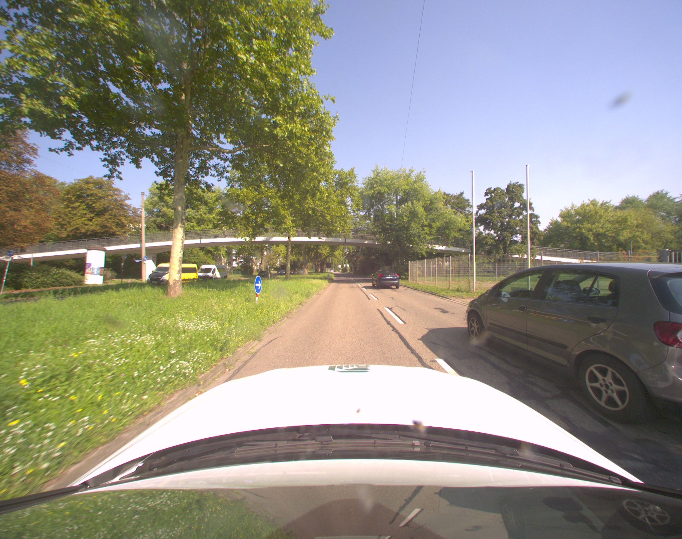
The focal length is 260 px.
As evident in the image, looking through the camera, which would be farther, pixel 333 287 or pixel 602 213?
pixel 602 213

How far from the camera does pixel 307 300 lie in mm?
12985

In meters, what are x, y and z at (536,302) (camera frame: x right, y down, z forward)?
(2.65, 0.48, 3.53)

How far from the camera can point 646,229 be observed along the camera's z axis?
3768cm

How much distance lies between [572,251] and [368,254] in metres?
33.8

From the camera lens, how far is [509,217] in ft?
109

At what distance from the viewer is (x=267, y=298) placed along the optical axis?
10.5 metres

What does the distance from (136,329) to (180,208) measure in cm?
712

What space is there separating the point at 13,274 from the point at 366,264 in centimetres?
5023

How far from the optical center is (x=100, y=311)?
5.65m

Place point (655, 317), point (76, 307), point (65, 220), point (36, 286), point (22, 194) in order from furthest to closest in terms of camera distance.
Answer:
1. point (65, 220)
2. point (36, 286)
3. point (22, 194)
4. point (76, 307)
5. point (655, 317)

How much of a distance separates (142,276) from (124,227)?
8.40 meters

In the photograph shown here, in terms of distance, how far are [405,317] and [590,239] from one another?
44.7 metres

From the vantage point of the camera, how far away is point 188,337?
168 inches

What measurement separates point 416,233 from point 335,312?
18866 millimetres

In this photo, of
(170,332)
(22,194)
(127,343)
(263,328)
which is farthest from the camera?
(22,194)

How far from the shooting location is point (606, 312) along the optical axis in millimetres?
2613

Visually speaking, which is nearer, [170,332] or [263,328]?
[170,332]

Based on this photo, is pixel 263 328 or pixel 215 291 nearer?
pixel 263 328

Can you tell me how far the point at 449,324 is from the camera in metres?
6.95

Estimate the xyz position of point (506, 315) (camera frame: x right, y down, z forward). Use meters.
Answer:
(2.60, 0.77, 4.13)

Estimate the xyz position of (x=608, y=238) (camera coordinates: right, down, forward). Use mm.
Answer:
(39794, -4371, 38651)

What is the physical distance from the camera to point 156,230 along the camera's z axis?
4123cm
